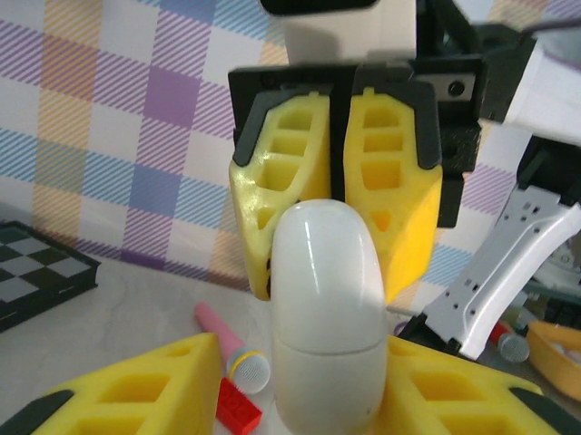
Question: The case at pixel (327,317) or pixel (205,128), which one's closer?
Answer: The case at pixel (327,317) is closest.

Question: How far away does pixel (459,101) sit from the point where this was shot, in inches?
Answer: Pixel (459,101) sits about 5 inches away.

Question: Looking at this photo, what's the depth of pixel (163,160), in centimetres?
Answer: Somewhere near 66 centimetres.

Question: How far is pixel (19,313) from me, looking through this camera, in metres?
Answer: Somewhere near 0.43 metres.

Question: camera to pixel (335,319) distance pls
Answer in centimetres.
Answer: Depth: 6 centimetres.

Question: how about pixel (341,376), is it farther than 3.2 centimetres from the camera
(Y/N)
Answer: Y.

